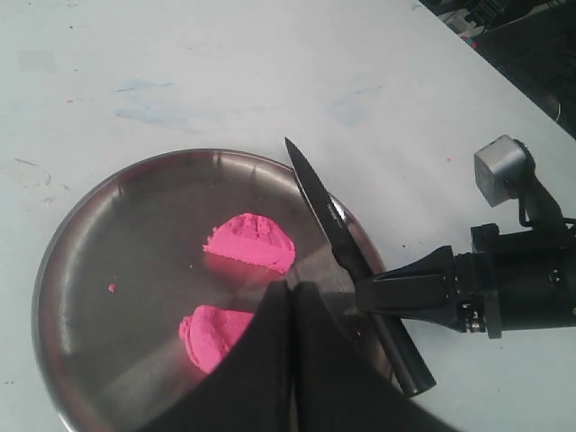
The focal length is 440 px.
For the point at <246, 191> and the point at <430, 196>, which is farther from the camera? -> the point at <430, 196>
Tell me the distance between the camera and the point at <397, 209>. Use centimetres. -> 44.5 centimetres
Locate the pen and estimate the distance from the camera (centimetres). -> pen not visible
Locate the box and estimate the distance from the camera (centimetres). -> no box in this image
